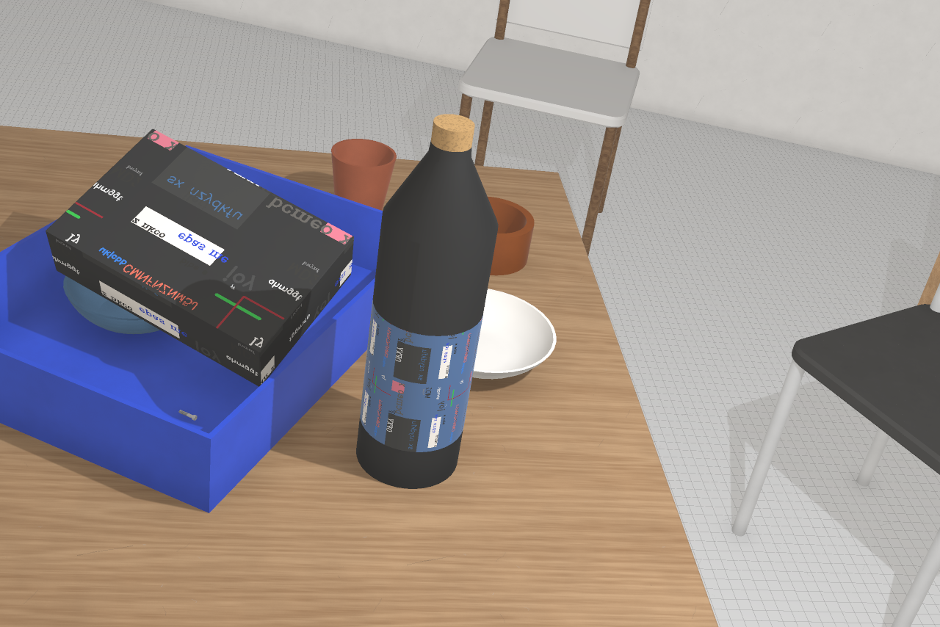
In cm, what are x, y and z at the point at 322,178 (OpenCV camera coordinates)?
(-17.9, -16.5, 140.4)

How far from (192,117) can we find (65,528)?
291.6cm

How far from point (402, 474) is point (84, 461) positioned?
25.7 cm

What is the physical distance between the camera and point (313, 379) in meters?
1.014

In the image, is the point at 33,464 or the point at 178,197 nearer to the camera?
the point at 33,464

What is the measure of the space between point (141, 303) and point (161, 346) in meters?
0.068

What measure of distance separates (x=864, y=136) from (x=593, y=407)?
10.885 ft

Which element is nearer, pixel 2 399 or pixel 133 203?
pixel 2 399

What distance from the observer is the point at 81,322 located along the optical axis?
1.084m

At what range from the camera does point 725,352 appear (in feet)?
9.558

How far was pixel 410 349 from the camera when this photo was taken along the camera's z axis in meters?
0.883

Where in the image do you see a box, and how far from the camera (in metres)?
(203, 255), 1.014 metres

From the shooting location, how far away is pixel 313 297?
102.5 cm

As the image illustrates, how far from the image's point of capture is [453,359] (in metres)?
0.895

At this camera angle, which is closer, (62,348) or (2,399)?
(2,399)

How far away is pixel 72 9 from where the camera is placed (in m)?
4.245

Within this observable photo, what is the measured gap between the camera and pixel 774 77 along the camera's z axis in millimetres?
4034

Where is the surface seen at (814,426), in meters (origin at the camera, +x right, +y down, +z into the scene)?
(0.806, 0.265, 2.696)
